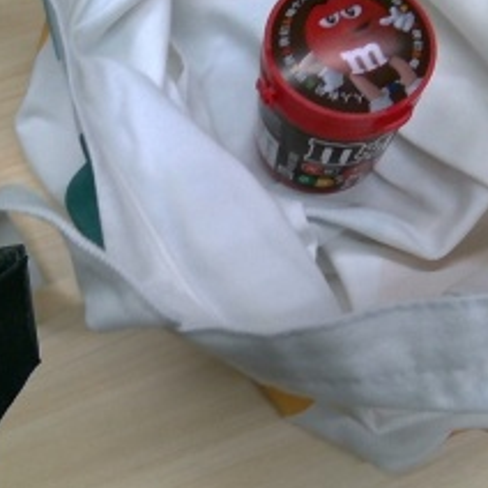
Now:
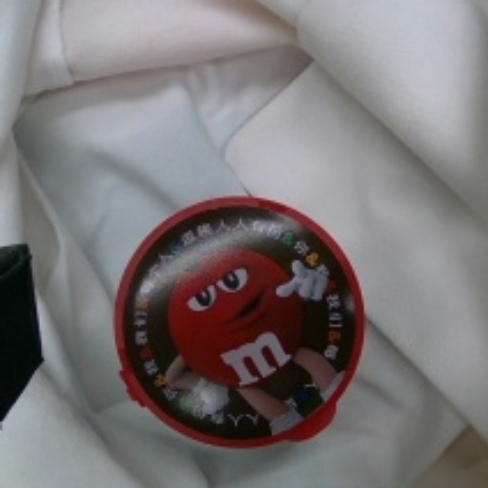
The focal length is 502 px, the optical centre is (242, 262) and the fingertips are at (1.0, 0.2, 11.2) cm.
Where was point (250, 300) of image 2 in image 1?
[362, 24]
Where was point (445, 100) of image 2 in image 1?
out of view
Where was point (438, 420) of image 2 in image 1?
[471, 203]
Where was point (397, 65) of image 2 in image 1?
out of view
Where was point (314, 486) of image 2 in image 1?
[377, 228]
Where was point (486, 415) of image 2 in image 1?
out of view
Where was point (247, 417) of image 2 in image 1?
[354, 97]
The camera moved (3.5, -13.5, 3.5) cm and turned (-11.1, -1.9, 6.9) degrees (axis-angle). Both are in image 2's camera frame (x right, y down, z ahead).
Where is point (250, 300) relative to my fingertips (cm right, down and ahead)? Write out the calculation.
In image 1: (362, 24)
Lens distortion: small
Without the rotation = (362, 24) rotated by (11.1, 1.9, -6.9) degrees = (356, -128)
Parallax in y = -128 - 300 = -428 px
Pixels from centre = -128 - 262 = -390 px
Depth = (focal length × move down - pixels from centre × move ahead) / parallax = (502 × (-13.5) - (-390) × 3.5) / (-428) = (-6777 - (-1365)) / (-428) = -5412 / (-428) = 12.6 cm
Right of the camera = (x - centre x) × depth / focal length = (250 - 242) × 12.6 / 502 = 0.2 cm
Down from the camera = (y - centre y) × depth / focal length = (300 - 262) × 12.6 / 502 = 1.0 cm
Offset = (right, down, depth) - fingertips = (0.2, 1.0, 12.6) - (1.0, 0.2, 11.2) = (-0.8, 0.8, 1.4) cm
Between the fingers? maybe
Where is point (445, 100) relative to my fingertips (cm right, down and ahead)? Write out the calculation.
In image 1: out of view, so can't triangulate
Depth ≈ 16.6 cm
Right of the camera = (x - centre x) × depth / focal length = (445 - 242) × 16.6 / 502 = 6.7 cm
Down from the camera = (y - centre y) × depth / focal length = (100 - 262) × 16.6 / 502 = -5.4 cm
Offset = (right, down, depth) - fingertips = (6.7, -5.4, 16.6) - (1.0, 0.2, 11.2) = (5.7, -5.6, 5.4) cm
Between the fingers? no
